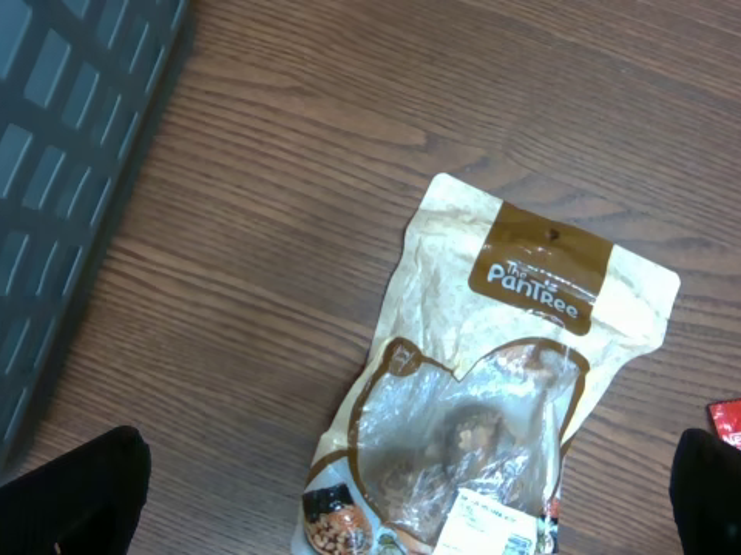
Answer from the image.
<question>If the beige plastic snack pouch at pixel (524, 306) and the small red sachet at pixel (740, 418) were both pushed rightward across the camera's view, which of the beige plastic snack pouch at pixel (524, 306) or the small red sachet at pixel (740, 418) would be in the lead? Answer in JSON.</question>
<answer>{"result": "the small red sachet"}</answer>
<question>If someone wants the gripper to back off from the small red sachet at pixel (740, 418), which way, left or right, should they move it in the camera's view? Answer in JSON.</question>
<answer>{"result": "left"}</answer>
<question>Cropping away the lower part of the picture bit by bit, which of the small red sachet at pixel (740, 418) or the beige plastic snack pouch at pixel (524, 306) is the last to remain? Answer in JSON.</question>
<answer>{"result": "the beige plastic snack pouch"}</answer>
